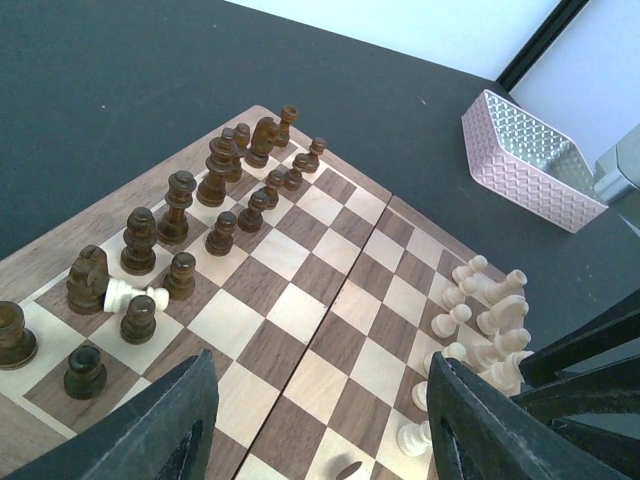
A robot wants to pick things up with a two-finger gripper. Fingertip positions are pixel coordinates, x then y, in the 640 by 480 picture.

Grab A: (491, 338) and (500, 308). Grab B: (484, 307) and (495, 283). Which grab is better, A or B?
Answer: A

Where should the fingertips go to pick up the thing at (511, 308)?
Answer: [[480, 299], [506, 343]]

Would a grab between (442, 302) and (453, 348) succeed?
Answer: Yes

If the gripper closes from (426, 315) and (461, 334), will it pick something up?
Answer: Yes

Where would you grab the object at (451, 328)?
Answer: [[427, 302], [461, 346]]

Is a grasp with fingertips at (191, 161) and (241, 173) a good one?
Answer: Yes

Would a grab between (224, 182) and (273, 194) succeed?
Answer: No

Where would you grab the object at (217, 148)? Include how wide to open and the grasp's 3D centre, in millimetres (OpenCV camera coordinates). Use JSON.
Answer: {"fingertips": [[182, 171], [249, 177]], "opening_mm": 40, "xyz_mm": [-63, -41, 236]}

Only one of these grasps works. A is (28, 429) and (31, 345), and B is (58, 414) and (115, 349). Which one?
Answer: B

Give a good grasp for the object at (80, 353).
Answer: [[84, 420], [88, 341]]

